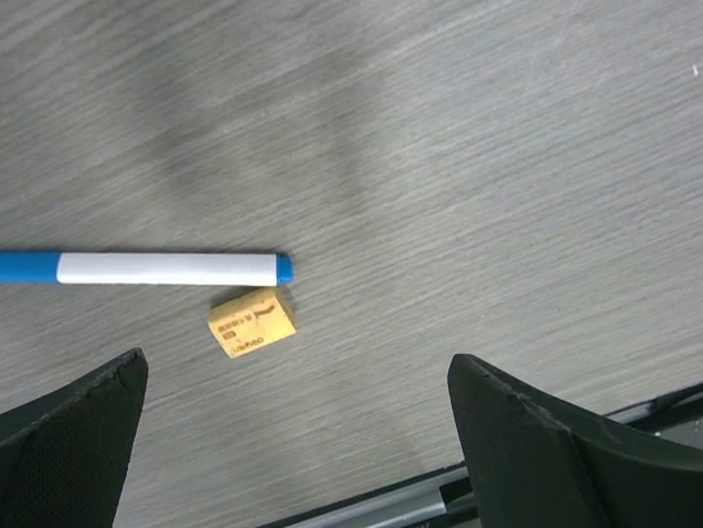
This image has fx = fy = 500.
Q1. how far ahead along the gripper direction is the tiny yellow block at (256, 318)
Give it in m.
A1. 0.046 m

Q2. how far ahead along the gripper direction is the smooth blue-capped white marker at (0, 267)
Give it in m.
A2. 0.052 m

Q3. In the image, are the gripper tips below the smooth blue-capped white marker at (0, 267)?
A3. yes

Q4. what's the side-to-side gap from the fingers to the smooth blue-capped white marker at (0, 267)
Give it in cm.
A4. 11.8 cm left

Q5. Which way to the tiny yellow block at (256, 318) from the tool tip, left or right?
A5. left

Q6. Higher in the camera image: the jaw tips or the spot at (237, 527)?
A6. the jaw tips

